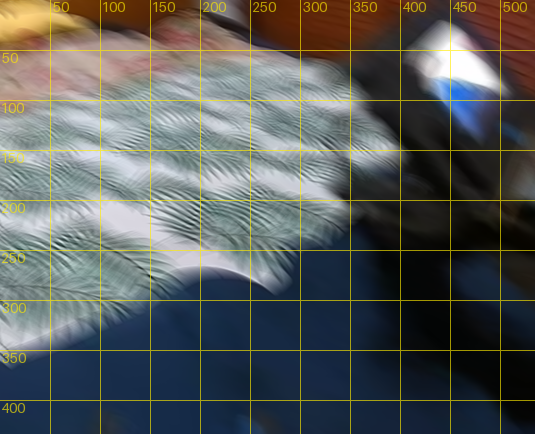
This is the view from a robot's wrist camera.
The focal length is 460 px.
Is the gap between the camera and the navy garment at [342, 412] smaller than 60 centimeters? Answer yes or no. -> yes
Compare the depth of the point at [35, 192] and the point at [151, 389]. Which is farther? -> the point at [35, 192]
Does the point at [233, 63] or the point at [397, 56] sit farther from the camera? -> the point at [233, 63]
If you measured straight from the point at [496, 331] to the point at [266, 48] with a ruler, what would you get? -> 124.0 centimeters
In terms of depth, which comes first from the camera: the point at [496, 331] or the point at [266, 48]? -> the point at [496, 331]
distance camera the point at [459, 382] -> 28.1 centimeters
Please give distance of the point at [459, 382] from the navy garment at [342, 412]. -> 9.3 centimeters
